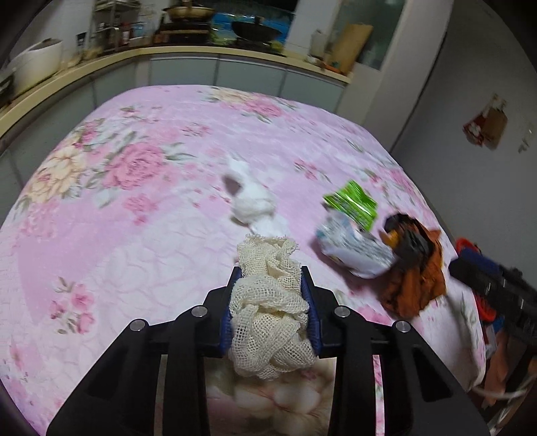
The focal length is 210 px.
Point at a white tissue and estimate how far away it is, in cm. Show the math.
Location: (254, 203)
Opposite edges: (233, 216), (266, 188)
Size in pixels = √((266 - 233)² + (216 - 188)²) = 43 px
Physical size ≈ 3.7 cm
Depth = focal length × physical size / size in pixels = 210 × 3.7 / 43 = 18.1 cm
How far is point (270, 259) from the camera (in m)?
0.113
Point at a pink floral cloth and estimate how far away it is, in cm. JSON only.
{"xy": [120, 230], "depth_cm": 13.8}
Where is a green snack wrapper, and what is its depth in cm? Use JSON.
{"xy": [351, 200], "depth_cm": 19.9}
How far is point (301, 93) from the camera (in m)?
1.001
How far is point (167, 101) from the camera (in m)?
0.299
